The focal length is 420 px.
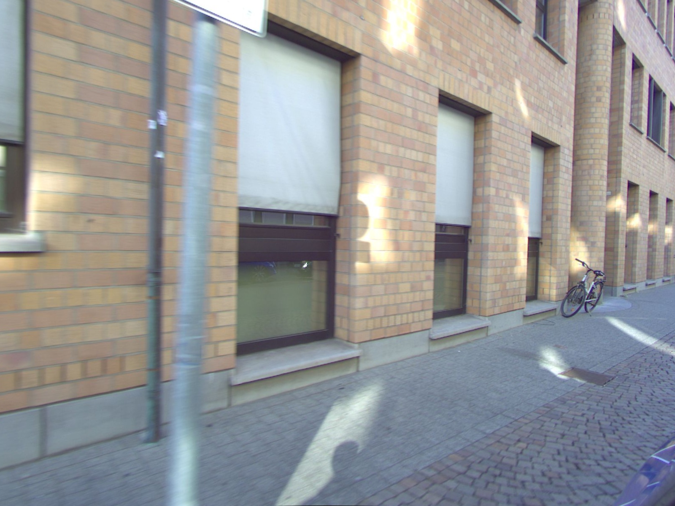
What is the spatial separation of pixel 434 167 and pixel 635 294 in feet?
34.7

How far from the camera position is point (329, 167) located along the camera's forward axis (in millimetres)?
4744

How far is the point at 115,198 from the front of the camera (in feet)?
9.91

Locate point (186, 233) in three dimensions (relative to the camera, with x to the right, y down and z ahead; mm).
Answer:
(-1230, -154, 3375)

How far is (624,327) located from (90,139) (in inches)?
356

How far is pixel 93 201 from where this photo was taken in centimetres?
291

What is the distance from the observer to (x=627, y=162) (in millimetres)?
12604

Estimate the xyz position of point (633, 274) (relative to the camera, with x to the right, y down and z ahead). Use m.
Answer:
(9.83, 0.68, 14.19)

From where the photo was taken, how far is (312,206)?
463 cm

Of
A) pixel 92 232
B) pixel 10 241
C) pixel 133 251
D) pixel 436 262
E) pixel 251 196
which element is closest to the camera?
pixel 10 241

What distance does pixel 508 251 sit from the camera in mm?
7167

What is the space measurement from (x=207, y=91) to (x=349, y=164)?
3304mm

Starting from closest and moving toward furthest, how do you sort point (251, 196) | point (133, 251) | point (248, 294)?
point (133, 251)
point (251, 196)
point (248, 294)

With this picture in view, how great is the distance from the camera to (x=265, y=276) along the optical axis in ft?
15.0

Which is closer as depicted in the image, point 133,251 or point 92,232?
point 92,232

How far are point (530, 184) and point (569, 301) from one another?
2.73 metres

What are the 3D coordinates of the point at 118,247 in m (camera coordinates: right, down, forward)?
(-1.61, -0.04, 3.04)

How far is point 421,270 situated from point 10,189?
14.2ft

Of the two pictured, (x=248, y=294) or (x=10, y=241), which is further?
(x=248, y=294)

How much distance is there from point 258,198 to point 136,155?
1.30 metres

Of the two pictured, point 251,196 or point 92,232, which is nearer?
point 92,232

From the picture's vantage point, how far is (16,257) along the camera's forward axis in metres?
2.64

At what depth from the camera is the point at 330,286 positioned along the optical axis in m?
4.92
